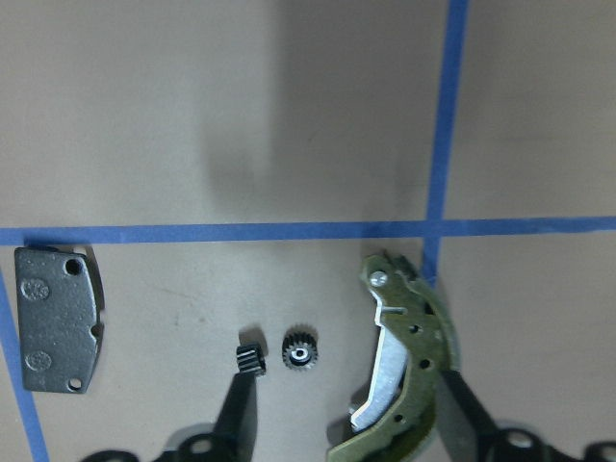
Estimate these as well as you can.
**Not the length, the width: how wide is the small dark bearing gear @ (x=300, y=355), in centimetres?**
2.0 cm

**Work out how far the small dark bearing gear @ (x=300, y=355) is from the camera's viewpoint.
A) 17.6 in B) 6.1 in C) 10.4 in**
C) 10.4 in

